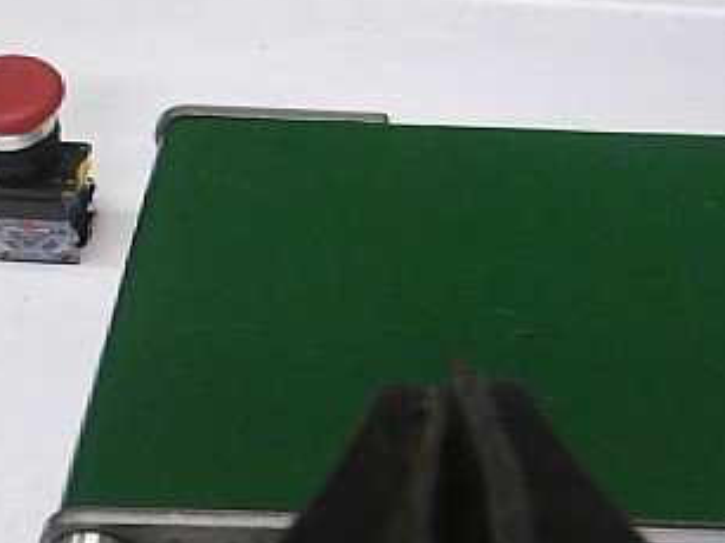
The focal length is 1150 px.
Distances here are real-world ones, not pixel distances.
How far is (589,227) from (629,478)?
9.1cm

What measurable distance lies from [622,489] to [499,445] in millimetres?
218

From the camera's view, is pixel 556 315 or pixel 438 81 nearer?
pixel 556 315

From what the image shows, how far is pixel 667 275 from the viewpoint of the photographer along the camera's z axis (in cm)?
35.5

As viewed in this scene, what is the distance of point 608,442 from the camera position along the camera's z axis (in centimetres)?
31.6

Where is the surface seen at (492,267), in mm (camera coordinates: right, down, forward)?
(40, -1, 359)

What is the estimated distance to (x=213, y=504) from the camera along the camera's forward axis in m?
0.307

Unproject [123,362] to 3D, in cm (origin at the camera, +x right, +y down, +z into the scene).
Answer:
(-6.7, 2.5, 33.8)

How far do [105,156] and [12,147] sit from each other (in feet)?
0.279

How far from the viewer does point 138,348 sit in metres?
0.341

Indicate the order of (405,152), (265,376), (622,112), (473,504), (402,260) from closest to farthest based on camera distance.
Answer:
(473,504)
(265,376)
(402,260)
(405,152)
(622,112)

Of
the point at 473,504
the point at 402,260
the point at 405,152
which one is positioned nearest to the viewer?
the point at 473,504

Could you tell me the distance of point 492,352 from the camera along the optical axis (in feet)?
1.107

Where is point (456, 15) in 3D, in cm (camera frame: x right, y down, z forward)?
(4.6, -12.4, 55.2)

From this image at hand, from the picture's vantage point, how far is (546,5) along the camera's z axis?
55.6cm

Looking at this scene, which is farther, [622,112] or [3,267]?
[622,112]

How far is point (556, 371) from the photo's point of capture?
33.2 centimetres

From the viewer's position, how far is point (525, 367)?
33.4 cm

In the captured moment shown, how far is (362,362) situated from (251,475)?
4.6 centimetres

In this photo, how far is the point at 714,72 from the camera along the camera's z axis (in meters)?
0.523

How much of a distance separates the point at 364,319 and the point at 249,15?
0.253 metres

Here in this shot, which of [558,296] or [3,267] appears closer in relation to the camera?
[558,296]

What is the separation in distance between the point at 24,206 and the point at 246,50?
0.149 meters
